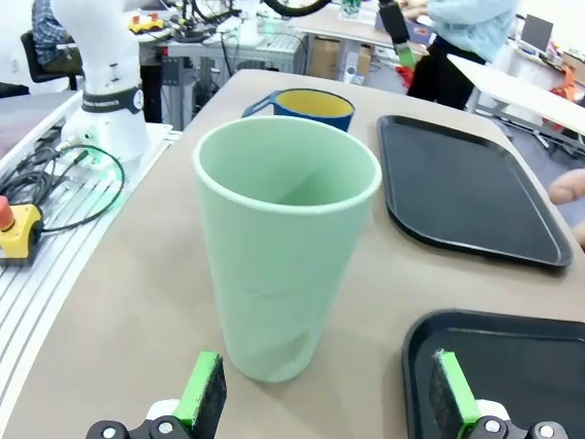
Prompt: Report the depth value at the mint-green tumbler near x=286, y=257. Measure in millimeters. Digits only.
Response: 157

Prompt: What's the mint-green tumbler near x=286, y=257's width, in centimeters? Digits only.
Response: 7.4

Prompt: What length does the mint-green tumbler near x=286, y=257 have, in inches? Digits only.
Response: 5.8

